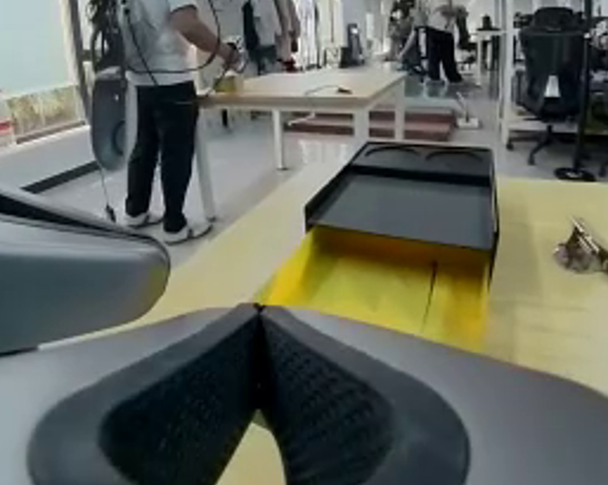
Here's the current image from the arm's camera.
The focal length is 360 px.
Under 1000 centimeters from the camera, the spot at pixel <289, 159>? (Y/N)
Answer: Y
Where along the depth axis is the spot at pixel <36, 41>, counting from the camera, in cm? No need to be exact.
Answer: 582 centimeters
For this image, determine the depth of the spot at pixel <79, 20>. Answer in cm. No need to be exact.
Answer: 640 centimeters
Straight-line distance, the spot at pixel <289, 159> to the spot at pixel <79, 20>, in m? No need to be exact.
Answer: 6.22 meters
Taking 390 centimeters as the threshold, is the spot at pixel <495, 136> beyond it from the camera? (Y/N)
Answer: Y
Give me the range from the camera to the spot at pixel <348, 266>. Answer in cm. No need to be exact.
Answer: 104 centimeters
